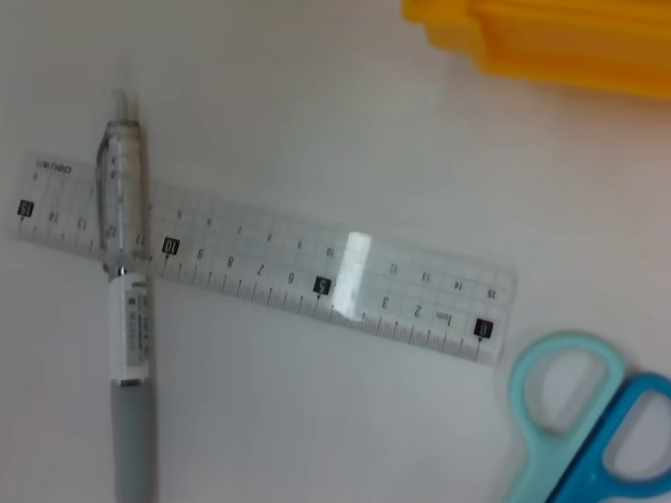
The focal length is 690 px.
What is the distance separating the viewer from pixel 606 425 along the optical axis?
0.624ft

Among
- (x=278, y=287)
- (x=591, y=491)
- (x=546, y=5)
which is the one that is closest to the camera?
(x=546, y=5)

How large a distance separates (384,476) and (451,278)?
6.2cm

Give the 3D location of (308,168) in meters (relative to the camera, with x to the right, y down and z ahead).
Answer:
(-0.009, -0.026, 0.220)

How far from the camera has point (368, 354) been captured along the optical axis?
0.210 meters

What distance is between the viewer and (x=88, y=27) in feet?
0.795

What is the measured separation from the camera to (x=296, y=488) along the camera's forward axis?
0.694 feet

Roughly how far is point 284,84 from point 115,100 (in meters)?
0.060

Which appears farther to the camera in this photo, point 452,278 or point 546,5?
point 452,278

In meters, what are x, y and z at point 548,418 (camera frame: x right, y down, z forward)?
(0.061, 0.048, 0.198)

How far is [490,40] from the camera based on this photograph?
0.166m

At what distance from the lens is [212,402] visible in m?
0.220

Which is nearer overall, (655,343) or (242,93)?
(655,343)

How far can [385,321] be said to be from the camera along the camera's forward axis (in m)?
0.210

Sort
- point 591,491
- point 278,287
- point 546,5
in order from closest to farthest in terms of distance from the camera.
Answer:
1. point 546,5
2. point 591,491
3. point 278,287

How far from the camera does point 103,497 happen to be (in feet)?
0.739

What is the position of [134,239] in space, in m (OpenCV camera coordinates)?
(-0.066, -0.004, 0.227)

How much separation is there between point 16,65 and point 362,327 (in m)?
0.155

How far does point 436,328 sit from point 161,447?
0.096 meters

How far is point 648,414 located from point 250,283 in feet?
0.402

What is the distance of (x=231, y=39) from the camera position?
0.230m

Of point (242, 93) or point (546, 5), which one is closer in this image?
point (546, 5)

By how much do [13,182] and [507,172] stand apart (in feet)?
0.550
